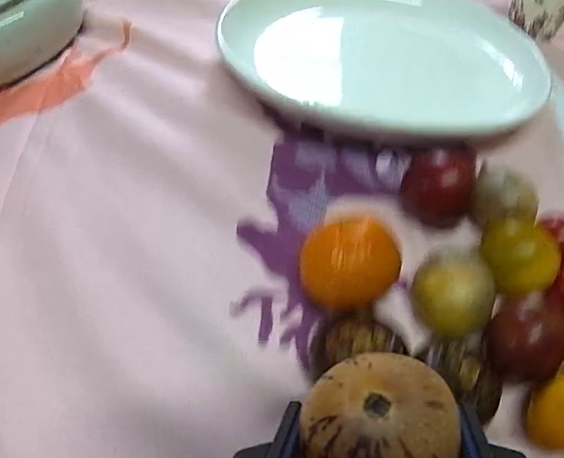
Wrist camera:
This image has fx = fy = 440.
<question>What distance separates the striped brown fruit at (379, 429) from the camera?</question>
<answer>0.089 m</answer>
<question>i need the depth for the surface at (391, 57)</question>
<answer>0.327 m</answer>
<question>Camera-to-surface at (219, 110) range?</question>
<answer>0.284 m</answer>
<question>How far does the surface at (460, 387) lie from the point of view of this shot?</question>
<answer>0.154 m</answer>
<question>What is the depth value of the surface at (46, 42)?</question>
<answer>0.331 m</answer>
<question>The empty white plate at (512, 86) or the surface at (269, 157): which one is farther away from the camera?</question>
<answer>the empty white plate at (512, 86)</answer>
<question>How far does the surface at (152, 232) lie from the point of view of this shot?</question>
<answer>0.228 m</answer>
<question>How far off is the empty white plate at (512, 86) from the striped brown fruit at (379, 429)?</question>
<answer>0.316 m</answer>
